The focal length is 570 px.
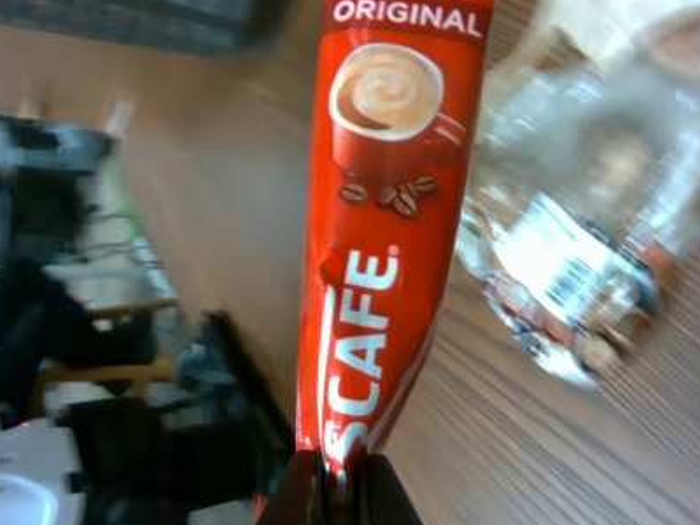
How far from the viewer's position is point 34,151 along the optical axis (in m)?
3.642

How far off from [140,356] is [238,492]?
6.697 feet

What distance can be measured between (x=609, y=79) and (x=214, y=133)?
42.5 centimetres

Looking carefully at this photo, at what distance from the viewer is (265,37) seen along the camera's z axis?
50.7 cm

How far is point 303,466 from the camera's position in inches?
3.30

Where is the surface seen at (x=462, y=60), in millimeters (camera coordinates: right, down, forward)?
(18, -32, 89)

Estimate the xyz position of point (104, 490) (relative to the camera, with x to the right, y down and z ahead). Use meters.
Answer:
(-0.149, 0.139, 0.339)

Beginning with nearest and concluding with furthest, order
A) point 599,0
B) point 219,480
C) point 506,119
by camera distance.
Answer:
point 599,0 < point 506,119 < point 219,480

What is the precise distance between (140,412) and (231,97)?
0.319 m

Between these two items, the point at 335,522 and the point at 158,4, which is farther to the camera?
the point at 158,4

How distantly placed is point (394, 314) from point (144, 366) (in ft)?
7.608

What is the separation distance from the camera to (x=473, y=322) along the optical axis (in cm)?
32.6

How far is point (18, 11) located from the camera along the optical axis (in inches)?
14.88

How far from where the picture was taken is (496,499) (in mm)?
310

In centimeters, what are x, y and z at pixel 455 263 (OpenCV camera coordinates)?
(6.3, 0.1, 33.8)

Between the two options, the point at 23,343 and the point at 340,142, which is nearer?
the point at 340,142

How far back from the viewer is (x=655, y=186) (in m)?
0.232

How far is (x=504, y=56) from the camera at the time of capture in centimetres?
31.6

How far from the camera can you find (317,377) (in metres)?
0.086

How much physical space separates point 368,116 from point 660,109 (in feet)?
0.640

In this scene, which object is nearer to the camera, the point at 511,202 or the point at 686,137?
the point at 686,137

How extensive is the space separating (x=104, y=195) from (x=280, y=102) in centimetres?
338.9

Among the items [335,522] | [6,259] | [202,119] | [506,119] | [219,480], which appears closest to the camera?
[335,522]
